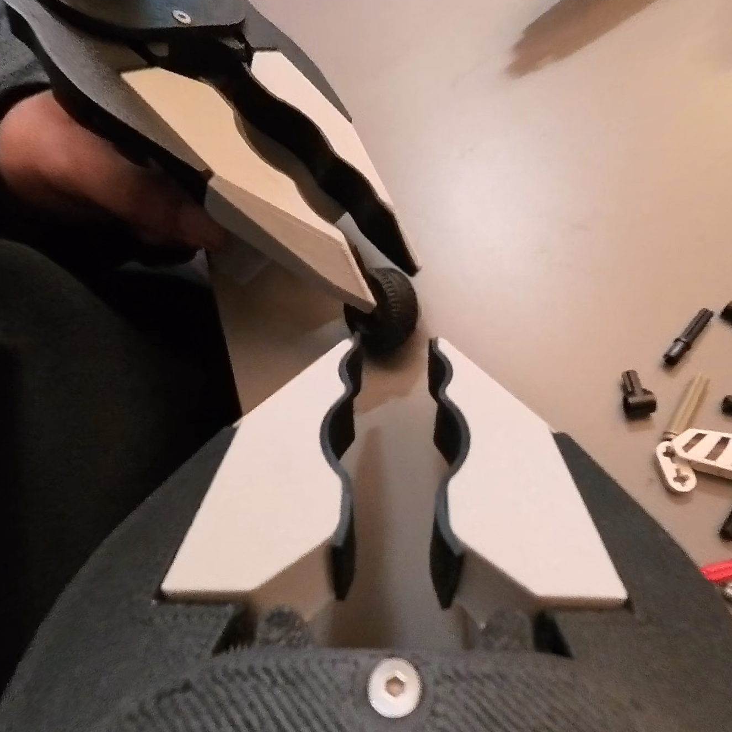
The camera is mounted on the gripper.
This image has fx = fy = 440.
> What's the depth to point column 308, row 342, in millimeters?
approximately 195 mm
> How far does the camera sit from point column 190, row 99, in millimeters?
approximately 149 mm
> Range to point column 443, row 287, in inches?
approximately 7 in
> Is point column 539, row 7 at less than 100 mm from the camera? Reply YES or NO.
NO
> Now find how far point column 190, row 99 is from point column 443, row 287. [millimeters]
approximately 109 mm
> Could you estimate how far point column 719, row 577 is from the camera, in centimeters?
approximately 11 cm
